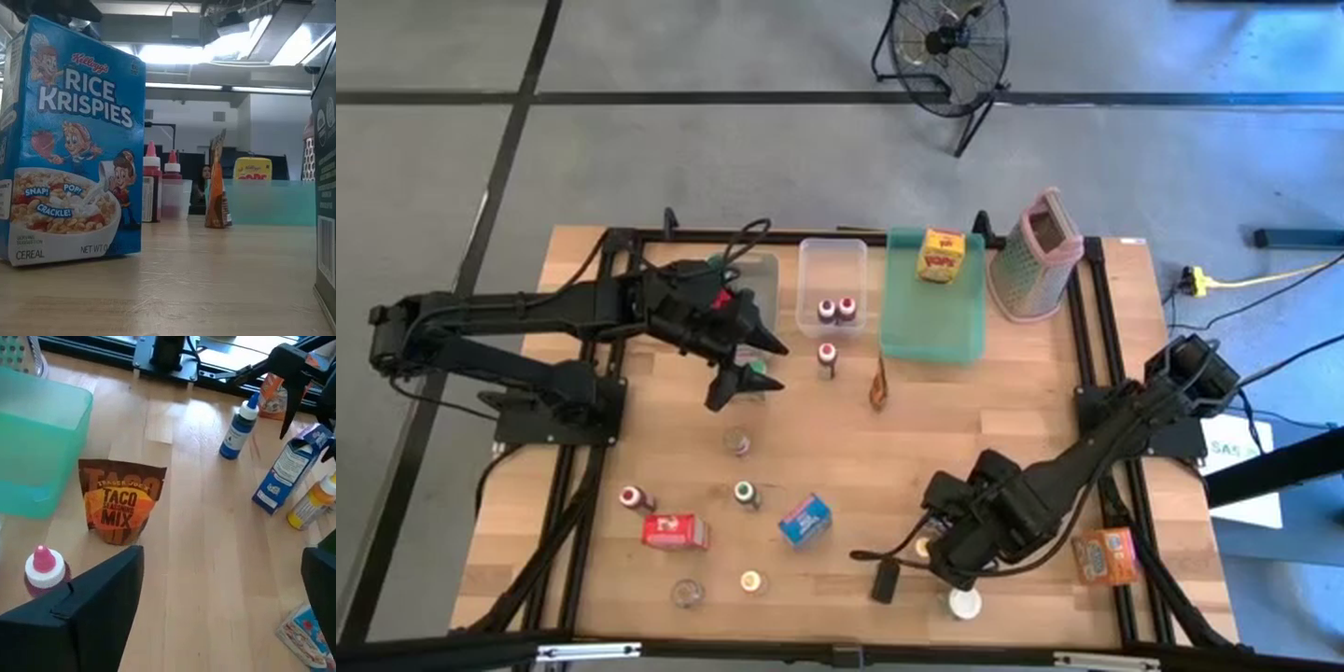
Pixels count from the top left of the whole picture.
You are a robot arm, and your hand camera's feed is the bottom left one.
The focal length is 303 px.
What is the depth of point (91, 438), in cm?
45.2
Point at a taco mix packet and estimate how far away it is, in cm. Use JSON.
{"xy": [121, 504], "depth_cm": 31.2}
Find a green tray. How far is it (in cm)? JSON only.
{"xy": [15, 438], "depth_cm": 41.3}
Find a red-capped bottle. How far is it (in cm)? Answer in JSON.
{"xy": [42, 569], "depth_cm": 22.2}
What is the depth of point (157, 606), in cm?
32.9
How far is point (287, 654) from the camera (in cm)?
33.5
